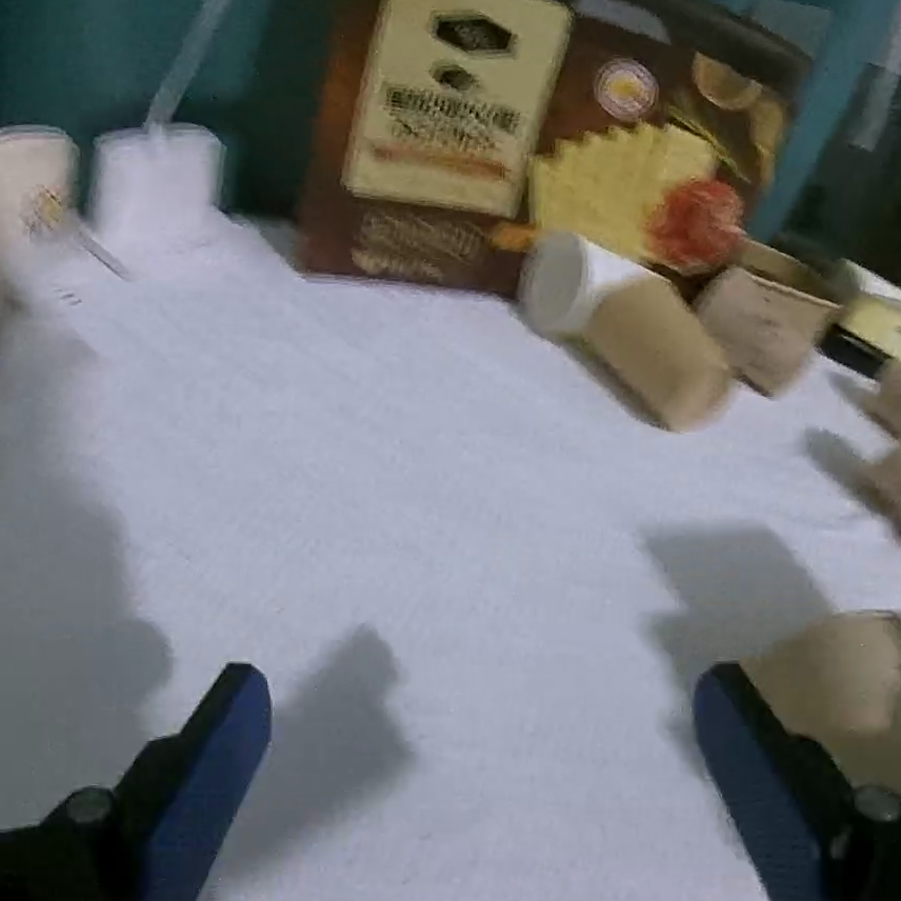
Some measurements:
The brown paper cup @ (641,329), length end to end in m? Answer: About 0.098 m
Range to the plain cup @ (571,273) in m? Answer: About 0.393 m
